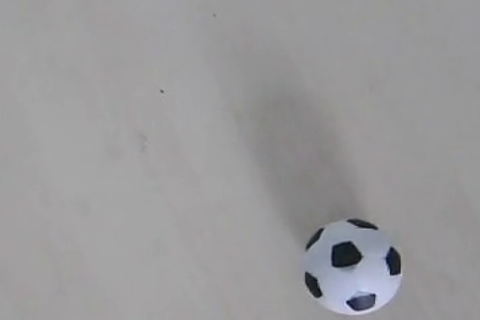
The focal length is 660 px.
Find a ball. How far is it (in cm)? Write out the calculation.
Location: (351, 261)
Opposite edges: (304, 267), (401, 267)
Apparent size = 401 - 304 = 97 px
Real size ≈ 3.2 cm
Depth = focal length * real size / apparent size = 660 * 3.2 / 97 = 21.8 cm
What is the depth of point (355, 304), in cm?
22.8
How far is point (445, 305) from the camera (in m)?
0.25
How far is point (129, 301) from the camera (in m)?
0.28
